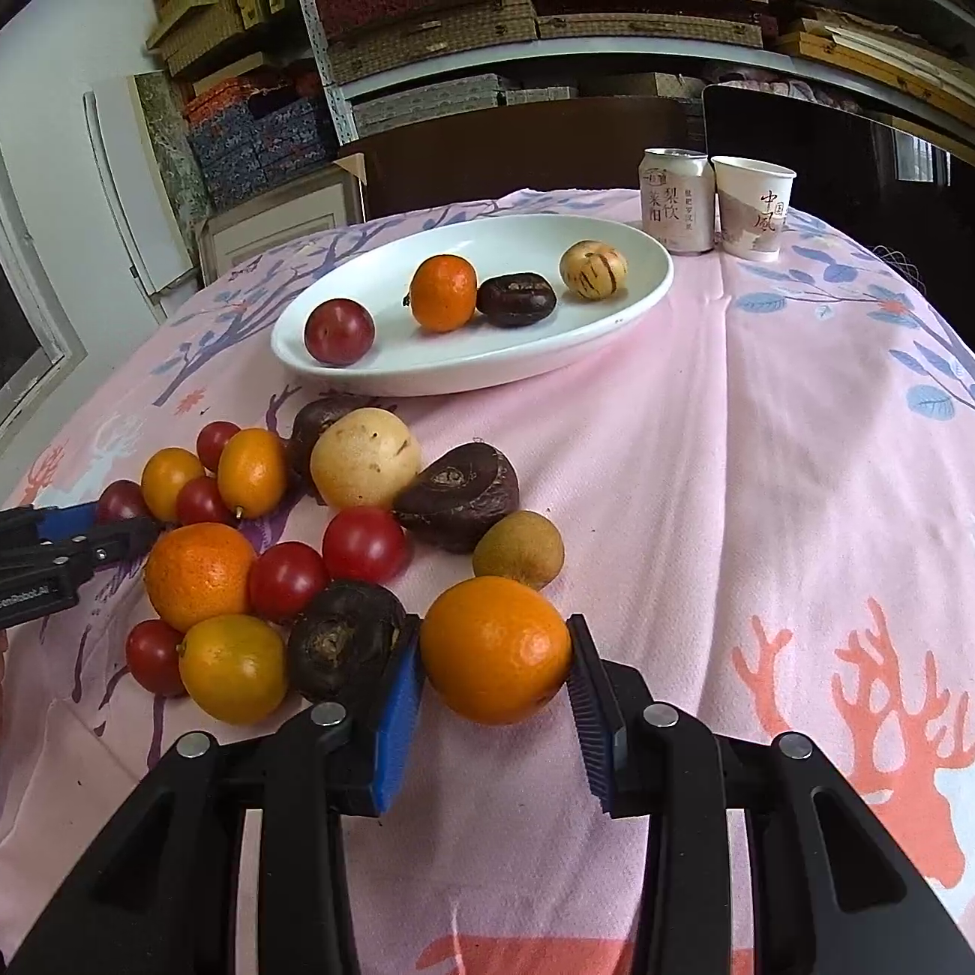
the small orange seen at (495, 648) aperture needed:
0.034 meters
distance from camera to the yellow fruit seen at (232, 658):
0.115 meters
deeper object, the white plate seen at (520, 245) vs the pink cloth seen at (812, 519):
The white plate
